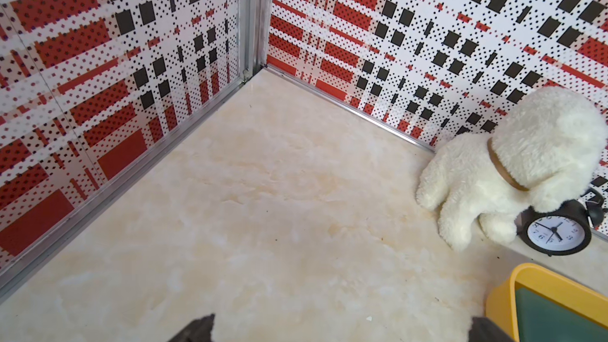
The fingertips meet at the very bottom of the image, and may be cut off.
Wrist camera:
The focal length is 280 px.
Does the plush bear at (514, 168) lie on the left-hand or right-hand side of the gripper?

right

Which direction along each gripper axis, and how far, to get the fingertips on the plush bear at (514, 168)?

21.2 cm to the right, 5.8 cm down, 24.1 cm forward

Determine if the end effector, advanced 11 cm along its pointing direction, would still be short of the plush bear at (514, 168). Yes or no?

yes

